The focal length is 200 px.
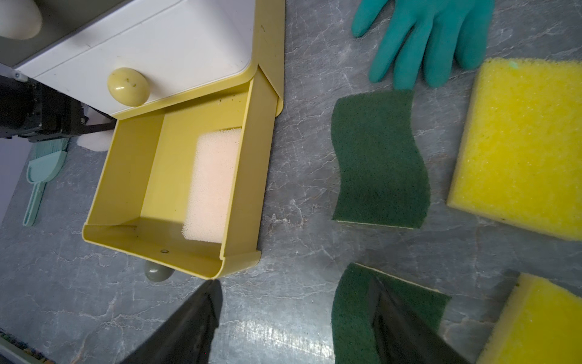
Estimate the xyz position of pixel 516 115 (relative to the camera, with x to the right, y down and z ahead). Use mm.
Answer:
(165, -42, 149)

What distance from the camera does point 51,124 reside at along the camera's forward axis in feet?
0.768

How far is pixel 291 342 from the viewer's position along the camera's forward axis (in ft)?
0.593

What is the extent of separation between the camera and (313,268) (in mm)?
190

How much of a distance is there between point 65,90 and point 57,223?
29.2 centimetres

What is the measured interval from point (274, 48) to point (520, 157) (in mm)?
236

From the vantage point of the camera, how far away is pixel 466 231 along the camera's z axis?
0.158 m

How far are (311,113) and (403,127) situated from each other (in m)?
0.098

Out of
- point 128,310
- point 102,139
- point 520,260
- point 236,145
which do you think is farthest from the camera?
point 102,139

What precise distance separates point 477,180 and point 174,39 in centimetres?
23.8

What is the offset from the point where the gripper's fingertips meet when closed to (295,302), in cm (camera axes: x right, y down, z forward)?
(0.3, 5.7, 9.2)

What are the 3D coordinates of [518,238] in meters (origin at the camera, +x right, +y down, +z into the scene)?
(0.164, 0.041, 0.147)

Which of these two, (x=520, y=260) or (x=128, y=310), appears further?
(x=128, y=310)

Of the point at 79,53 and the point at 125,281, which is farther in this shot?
the point at 125,281

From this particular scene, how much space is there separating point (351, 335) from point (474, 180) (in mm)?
137

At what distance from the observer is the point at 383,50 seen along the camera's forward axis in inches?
7.83

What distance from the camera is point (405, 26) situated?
197 mm

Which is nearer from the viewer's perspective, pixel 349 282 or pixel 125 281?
pixel 349 282

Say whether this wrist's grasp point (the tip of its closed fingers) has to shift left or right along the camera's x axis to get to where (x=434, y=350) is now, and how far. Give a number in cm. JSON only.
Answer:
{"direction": "right", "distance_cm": 4.2}

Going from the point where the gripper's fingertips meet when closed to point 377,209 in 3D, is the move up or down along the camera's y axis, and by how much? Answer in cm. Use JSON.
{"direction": "up", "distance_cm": 2.7}

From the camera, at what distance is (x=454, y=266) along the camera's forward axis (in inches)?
6.10

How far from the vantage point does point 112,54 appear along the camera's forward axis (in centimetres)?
15.7

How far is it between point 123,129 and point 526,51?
42.8cm

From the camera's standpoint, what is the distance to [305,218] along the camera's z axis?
8.03 inches

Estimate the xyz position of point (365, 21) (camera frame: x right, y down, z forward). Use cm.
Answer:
(7.8, -15.6, 21.7)

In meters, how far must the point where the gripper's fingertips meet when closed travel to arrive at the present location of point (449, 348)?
0.058

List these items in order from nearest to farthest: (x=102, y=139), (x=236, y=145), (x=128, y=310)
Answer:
1. (x=236, y=145)
2. (x=128, y=310)
3. (x=102, y=139)
